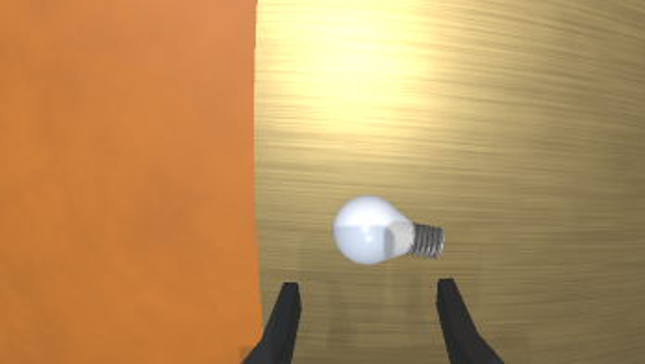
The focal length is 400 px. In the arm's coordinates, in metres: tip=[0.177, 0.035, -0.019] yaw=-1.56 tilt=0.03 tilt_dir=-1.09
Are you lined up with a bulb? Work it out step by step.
Bulb: pixel (382, 233)
Where the gripper would land: (366, 257)
Offset right in the image: about 0.006 m
Offset up in the image: about 0.010 m
Image right, in the arm's axes = (cos(yaw), sin(yaw)) = (cos(-1.56), sin(-1.56)) = (0.011, -1.000)
Image up, in the arm's axes = (-sin(yaw), cos(yaw)) = (1.000, 0.011)
Move = offset right * image right + offset up * image up = 0.006 * (0.011, -1.000) + 0.010 * (1.000, 0.011) = (0.010, -0.006) m
Goal = tip + move = (0.177, 0.035) + (0.010, -0.006) = (0.187, 0.029) m
Length of the move = sqrt(0.010^2 + (-0.006)^2) = 0.012 m
Lined up (within 0.02 m)? 0.012 < 0.02, so yes
